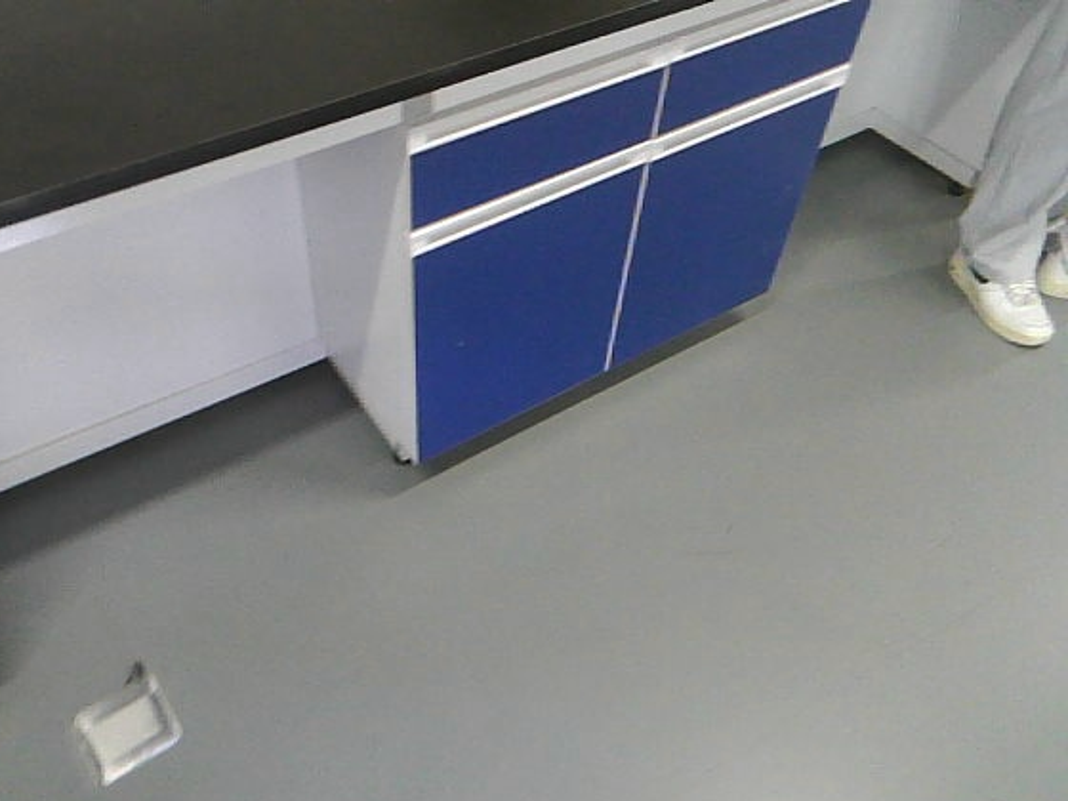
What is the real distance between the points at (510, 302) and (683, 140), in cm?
34.4
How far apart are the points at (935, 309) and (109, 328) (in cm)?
157.2
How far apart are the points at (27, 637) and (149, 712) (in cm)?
24.7
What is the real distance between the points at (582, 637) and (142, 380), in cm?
84.1
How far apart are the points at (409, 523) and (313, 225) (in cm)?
50.7
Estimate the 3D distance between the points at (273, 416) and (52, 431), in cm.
37.1
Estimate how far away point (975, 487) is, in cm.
161.7
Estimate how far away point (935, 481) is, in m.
1.620
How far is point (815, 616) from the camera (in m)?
1.465
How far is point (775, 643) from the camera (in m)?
1.431
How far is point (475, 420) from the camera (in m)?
1.541
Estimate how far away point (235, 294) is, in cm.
153.9
